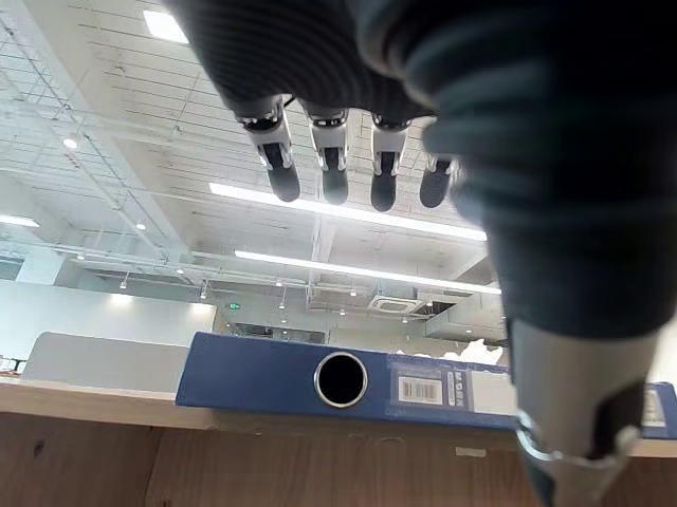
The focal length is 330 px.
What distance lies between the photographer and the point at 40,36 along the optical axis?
6.556 ft

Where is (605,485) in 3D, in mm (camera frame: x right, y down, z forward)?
(53, 43, 67)

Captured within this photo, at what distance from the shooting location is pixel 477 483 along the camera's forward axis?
0.44 metres

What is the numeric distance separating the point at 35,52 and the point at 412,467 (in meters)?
3.43

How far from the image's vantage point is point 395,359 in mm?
182

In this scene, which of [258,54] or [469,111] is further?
[258,54]

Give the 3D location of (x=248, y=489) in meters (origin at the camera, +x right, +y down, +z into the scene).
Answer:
(-0.120, 0.267, 0.410)

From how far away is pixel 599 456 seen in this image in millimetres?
63

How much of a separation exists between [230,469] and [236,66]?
0.46 meters

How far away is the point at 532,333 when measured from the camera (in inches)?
2.44

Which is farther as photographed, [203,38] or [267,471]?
[267,471]

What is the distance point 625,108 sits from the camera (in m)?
0.04

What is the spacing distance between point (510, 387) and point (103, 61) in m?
3.39

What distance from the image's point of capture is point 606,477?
0.07 m

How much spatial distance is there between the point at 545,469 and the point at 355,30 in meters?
0.10

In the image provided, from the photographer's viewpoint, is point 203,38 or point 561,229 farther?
point 203,38

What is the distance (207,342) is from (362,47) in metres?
0.16

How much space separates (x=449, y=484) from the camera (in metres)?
0.43

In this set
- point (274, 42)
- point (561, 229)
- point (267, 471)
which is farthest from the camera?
point (267, 471)

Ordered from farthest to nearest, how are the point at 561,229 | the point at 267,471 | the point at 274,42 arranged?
the point at 267,471
the point at 274,42
the point at 561,229

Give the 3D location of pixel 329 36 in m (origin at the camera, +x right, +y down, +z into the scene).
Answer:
(-0.003, -0.049, 0.069)

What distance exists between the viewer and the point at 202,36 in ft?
0.24

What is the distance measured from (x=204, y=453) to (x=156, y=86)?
3.10m
